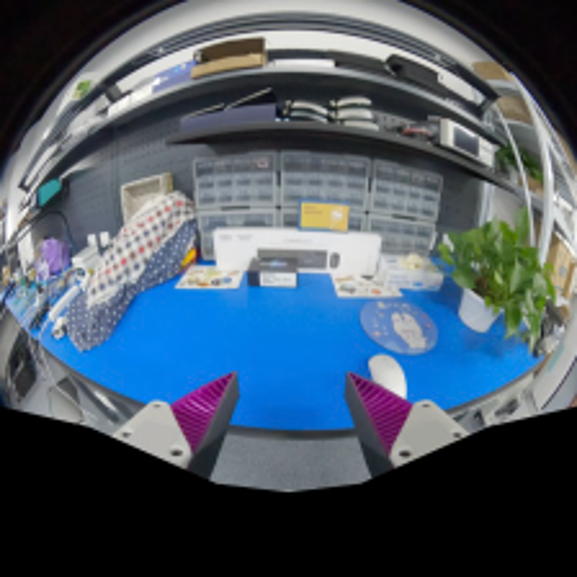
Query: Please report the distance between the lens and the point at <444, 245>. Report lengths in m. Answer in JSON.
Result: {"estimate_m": 0.490}
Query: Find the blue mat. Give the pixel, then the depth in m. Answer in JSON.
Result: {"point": [271, 349], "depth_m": 0.452}
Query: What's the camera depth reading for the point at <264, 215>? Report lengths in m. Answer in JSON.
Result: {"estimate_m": 0.705}
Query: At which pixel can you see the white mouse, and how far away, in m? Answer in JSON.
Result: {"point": [387, 374], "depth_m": 0.351}
